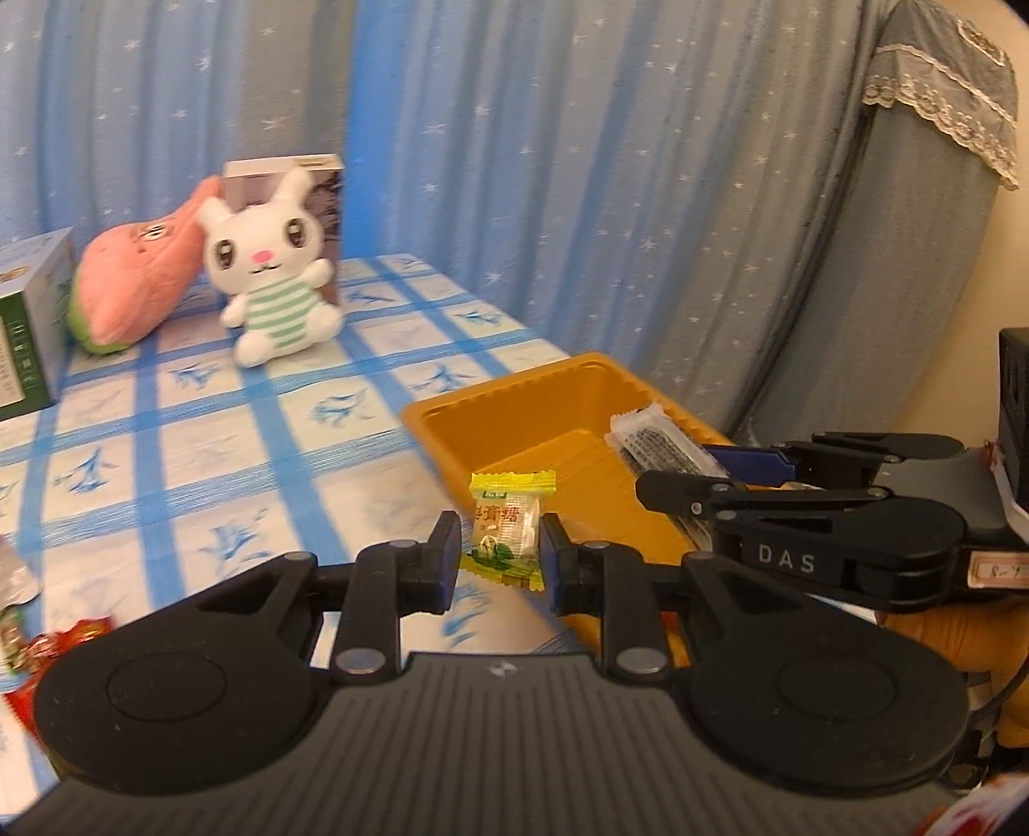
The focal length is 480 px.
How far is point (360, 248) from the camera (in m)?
0.75
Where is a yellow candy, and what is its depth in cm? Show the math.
Location: (509, 528)
Endpoints: (513, 472), (513, 584)
Span in the image = 584 - 472 = 112 px
True span ≈ 3.9 cm
Depth = focal length × true span / span in the image = 480 × 3.9 / 112 = 16.7 cm
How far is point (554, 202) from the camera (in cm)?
77.4
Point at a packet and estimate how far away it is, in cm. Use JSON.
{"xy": [663, 444], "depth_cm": 21.9}
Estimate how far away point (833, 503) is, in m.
0.13
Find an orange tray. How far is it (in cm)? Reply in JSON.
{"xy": [515, 412], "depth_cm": 39.0}
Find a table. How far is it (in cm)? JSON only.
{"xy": [193, 451], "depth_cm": 33.3}
